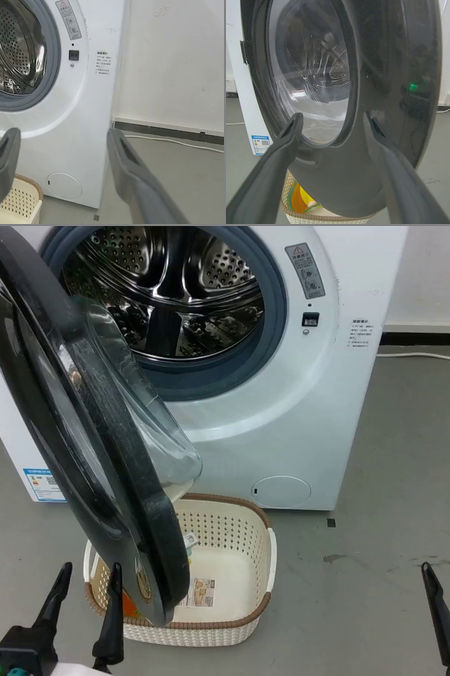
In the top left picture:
i need the depth for pixel column 44, row 103
[1] 54 cm [2] 33 cm
[1]
Is pixel column 70, row 177 less than 100 cm out from the lens?
[1] Yes [2] No
[1]
Of the two, the machine at column 85, row 111 and pixel column 222, row 107, which one is farther back?
[1] pixel column 222, row 107 [2] the machine at column 85, row 111
[1]
